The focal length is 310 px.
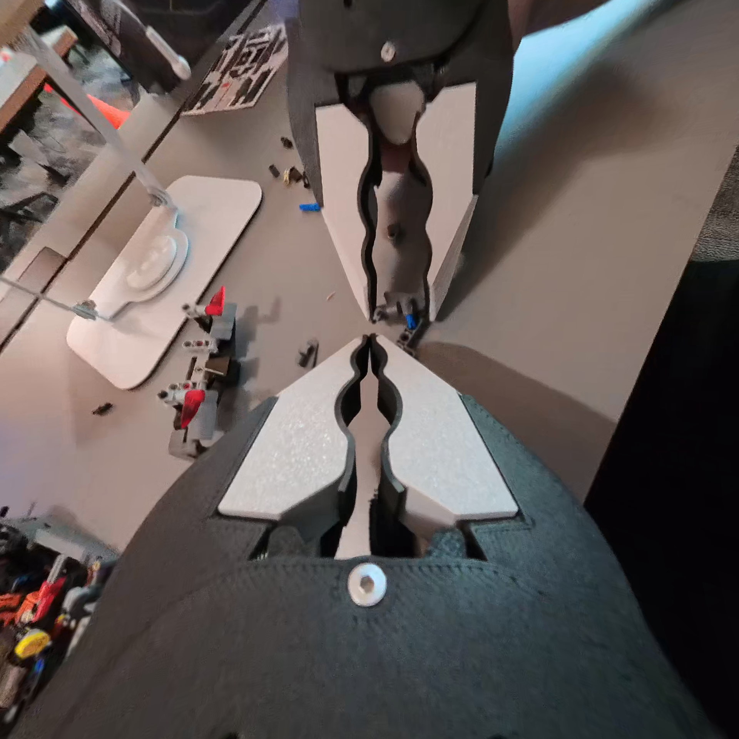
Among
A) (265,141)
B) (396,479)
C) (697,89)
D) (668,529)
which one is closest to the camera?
(396,479)

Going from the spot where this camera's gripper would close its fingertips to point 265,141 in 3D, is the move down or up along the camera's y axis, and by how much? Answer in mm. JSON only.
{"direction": "up", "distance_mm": 223}

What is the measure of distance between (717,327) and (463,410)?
132 mm

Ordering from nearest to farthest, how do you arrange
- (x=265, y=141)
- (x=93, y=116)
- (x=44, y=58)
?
(x=44, y=58)
(x=93, y=116)
(x=265, y=141)

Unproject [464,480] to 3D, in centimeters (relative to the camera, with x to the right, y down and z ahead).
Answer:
(2.1, 2.5, 7.0)

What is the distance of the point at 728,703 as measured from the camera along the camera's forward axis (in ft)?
0.33

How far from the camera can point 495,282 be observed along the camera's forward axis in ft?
0.58

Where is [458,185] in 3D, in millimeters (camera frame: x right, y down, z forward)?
(41, -83, 140)

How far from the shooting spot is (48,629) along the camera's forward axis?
0.559 ft

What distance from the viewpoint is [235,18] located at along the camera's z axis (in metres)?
0.48

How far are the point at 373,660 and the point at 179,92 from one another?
684mm

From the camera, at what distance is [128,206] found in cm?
39.3

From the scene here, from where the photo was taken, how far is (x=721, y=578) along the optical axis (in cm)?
10.8

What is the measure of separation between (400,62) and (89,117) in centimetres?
27.3

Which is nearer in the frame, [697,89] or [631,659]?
[631,659]

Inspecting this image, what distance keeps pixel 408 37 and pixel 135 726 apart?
0.644ft

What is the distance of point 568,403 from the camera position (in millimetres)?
144

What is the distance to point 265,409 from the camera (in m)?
0.09

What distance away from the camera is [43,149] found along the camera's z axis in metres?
3.03

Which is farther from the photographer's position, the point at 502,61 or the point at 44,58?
the point at 44,58

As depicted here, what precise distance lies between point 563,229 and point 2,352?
0.60 metres

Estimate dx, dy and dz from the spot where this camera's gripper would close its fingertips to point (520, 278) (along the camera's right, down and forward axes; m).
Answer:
(0.084, -0.035, 0.021)

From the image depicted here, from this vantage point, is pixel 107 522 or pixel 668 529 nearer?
pixel 668 529

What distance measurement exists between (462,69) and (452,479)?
0.16 m

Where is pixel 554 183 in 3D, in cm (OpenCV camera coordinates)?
(11.1, -11.1, 18.6)

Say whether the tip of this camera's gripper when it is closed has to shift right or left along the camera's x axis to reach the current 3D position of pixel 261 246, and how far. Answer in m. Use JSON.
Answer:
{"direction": "left", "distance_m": 0.093}

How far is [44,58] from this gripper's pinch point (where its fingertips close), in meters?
0.29
